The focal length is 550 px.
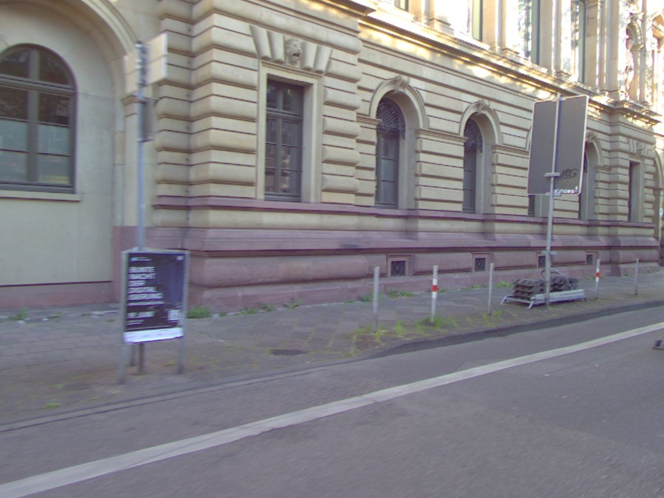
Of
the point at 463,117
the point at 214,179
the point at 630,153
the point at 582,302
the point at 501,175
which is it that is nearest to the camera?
the point at 214,179

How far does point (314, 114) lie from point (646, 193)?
1566 cm

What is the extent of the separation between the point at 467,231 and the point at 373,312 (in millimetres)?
6041

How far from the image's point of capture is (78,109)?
9.16 metres

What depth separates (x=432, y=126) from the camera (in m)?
12.8

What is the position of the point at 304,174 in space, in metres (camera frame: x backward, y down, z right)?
(-10.53, -1.39, -0.53)

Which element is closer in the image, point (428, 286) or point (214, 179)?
point (214, 179)

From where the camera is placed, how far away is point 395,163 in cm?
1302

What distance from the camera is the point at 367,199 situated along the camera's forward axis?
1162 centimetres

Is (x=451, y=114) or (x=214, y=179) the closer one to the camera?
(x=214, y=179)

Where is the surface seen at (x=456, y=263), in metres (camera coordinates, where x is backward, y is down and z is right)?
(-13.33, 0.34, 3.02)

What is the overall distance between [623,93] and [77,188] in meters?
17.8

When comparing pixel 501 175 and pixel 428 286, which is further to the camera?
pixel 501 175

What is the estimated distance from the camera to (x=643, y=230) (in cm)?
2004

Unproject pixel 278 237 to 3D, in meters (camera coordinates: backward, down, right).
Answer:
(-9.58, -0.19, -0.92)

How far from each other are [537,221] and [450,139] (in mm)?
4988

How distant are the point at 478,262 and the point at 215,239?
7.87 meters

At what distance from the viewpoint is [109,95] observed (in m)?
9.47

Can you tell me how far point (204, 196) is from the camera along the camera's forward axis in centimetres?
902

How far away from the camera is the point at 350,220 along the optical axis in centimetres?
1086

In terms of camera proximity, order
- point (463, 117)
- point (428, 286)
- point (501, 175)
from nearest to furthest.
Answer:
point (428, 286), point (463, 117), point (501, 175)

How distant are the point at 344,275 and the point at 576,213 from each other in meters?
10.3

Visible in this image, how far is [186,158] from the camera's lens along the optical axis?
9.50 metres
